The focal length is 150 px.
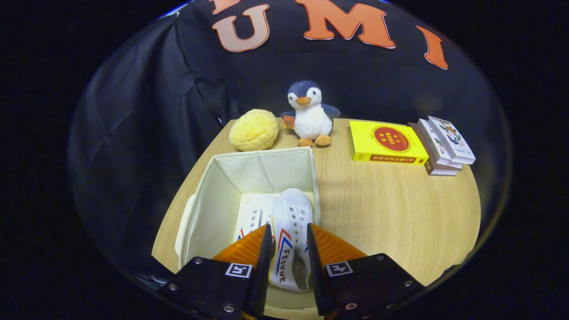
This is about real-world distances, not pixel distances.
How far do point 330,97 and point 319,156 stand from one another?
0.422 meters

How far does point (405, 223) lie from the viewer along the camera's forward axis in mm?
270

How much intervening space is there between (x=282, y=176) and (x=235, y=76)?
82.6 cm

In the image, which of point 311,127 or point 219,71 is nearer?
point 311,127

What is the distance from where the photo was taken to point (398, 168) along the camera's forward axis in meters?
0.392

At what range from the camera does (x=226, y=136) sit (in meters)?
0.692

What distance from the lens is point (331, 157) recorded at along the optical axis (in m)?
0.480

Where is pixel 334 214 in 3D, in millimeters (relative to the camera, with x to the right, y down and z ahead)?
(125, 156, 347)

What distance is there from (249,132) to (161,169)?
790 mm

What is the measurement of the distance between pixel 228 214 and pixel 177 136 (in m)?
0.892

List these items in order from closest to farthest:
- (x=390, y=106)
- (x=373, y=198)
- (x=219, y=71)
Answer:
(x=373, y=198)
(x=390, y=106)
(x=219, y=71)

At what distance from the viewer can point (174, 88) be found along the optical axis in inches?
28.13

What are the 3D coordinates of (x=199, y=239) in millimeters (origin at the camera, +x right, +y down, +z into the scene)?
(-164, 171, 220)

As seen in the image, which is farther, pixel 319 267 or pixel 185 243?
pixel 185 243

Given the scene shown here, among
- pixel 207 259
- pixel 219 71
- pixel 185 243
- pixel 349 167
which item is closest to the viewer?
pixel 207 259

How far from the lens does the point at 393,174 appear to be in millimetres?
384

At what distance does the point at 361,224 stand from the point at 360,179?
153mm

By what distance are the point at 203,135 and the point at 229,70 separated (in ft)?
1.840

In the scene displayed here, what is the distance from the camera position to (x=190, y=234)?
205 millimetres

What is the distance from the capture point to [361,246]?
0.875 ft

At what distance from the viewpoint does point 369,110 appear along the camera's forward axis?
654 millimetres

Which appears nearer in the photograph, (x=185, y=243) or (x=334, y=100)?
(x=185, y=243)

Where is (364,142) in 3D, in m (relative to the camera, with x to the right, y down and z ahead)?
(0.263, -0.067, 0.450)
